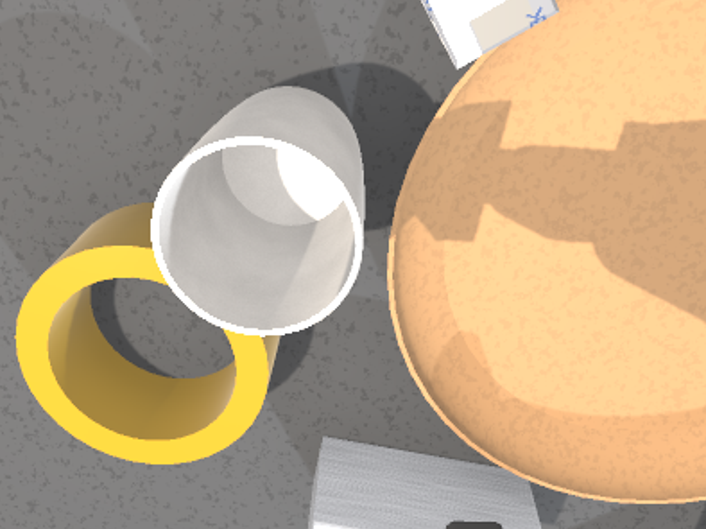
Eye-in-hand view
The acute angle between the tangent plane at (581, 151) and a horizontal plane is 0°.
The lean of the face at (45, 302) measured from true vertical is 90°.
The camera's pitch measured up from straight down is 24°.
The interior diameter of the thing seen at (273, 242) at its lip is 0.06 meters.
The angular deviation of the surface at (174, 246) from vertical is 0°.
